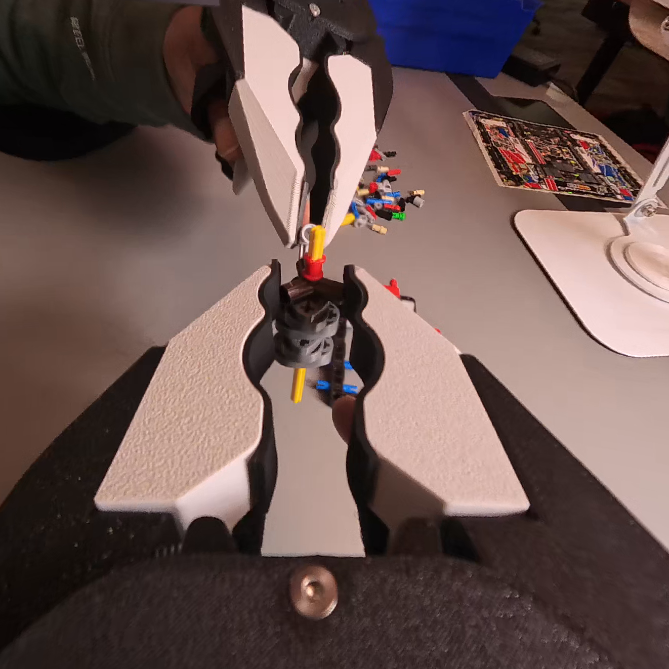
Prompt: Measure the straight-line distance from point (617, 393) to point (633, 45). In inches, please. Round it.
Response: Around 159in.

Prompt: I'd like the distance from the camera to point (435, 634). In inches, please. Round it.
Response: I'd say 2in.

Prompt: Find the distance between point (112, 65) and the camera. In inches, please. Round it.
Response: Point (112, 65) sits about 9in away.

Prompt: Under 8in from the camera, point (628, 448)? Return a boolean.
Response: False

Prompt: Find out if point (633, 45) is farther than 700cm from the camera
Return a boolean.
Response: False

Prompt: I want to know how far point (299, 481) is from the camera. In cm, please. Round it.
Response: 21cm, roughly.

